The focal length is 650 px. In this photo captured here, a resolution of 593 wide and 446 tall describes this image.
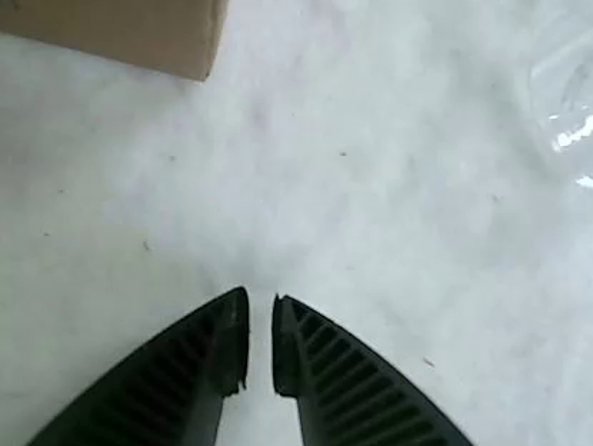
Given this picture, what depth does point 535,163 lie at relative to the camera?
0.651 ft

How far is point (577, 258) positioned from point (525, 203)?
22 mm

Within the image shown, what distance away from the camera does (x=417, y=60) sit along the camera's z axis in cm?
19.3

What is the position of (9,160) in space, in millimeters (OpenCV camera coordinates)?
(-78, -17, 176)

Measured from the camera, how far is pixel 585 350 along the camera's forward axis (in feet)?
0.628

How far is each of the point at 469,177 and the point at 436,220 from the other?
1.6 cm

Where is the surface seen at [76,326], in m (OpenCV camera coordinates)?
(-0.060, 0.028, 0.175)

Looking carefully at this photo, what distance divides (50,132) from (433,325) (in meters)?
0.120

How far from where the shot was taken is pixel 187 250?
17.9 cm

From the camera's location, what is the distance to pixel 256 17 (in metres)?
0.189

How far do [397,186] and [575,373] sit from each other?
0.075 meters

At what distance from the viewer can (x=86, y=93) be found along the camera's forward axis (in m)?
0.180

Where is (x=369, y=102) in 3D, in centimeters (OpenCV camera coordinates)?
(2.1, -3.5, 19.0)

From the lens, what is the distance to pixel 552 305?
19.1 cm

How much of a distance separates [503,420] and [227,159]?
0.108 metres

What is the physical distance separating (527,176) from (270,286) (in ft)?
0.272

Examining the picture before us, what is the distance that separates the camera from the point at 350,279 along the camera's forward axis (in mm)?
184

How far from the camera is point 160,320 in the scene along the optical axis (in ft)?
0.583
